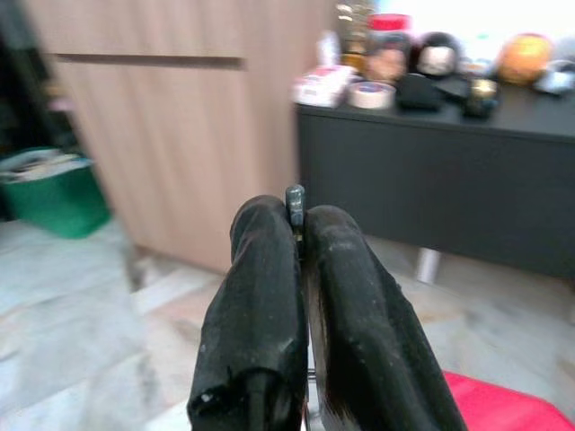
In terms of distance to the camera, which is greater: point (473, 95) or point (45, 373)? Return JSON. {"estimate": "point (45, 373)"}
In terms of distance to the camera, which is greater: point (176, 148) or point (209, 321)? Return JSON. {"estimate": "point (176, 148)"}
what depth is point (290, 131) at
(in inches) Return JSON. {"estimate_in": 34.9}
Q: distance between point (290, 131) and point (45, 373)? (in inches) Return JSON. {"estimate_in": 35.8}
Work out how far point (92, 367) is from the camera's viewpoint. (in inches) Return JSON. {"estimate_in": 37.8}
